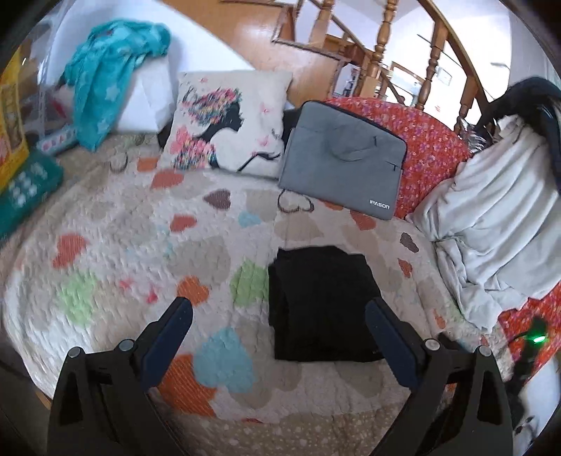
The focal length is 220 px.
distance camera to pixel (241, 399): 8.5 inches
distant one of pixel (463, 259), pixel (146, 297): Pixel (463, 259)
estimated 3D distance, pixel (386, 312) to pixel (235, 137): 22.6 inches
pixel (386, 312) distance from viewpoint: 3.6 inches
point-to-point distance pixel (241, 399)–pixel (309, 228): 15.3 inches
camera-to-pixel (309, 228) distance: 20.0 inches
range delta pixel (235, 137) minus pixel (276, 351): 10.9 inches
